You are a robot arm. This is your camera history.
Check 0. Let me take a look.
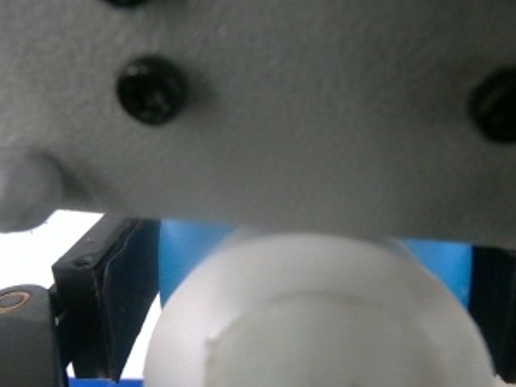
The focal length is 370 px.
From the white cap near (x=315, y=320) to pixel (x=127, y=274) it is 4.3 centimetres.
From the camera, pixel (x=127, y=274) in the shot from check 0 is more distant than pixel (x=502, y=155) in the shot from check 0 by 2.2 centimetres.
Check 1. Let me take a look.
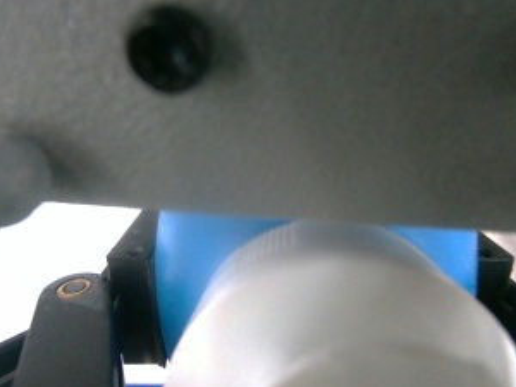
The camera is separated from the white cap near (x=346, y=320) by 5.4 centimetres.
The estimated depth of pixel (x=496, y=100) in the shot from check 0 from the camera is 5.1 centimetres.
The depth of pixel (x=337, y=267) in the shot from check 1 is 6.2 centimetres.
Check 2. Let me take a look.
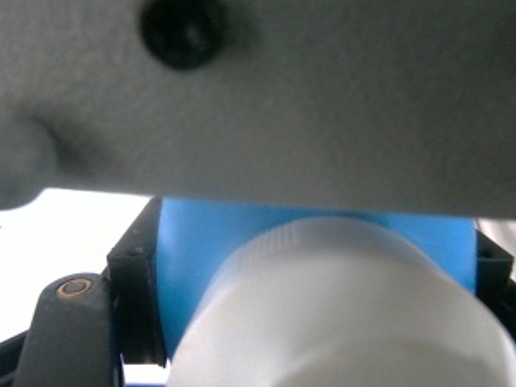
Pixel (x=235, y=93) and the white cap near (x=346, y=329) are 3.6 centimetres apart.
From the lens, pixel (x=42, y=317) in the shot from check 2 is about 7.4 centimetres away.
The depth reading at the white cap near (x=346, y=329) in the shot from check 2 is 5.2 centimetres.
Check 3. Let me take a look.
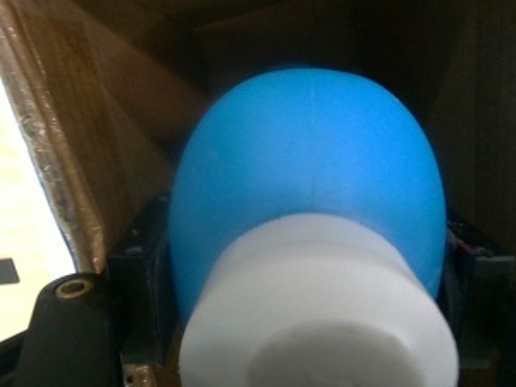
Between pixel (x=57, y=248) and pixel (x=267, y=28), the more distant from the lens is pixel (x=57, y=248).
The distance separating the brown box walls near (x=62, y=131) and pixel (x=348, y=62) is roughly 17.5 centimetres.
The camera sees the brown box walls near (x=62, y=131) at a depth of 7.4 centimetres.
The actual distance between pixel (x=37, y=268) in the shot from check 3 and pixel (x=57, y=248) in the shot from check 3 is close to 3.7 centimetres.
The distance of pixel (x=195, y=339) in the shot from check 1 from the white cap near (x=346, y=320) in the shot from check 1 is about 2.5 centimetres.
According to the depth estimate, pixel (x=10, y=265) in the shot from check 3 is 29.2 centimetres from the camera.
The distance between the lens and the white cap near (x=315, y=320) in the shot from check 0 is 5.3 centimetres.
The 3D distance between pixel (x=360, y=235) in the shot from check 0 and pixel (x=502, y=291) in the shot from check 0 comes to 3.7 centimetres.
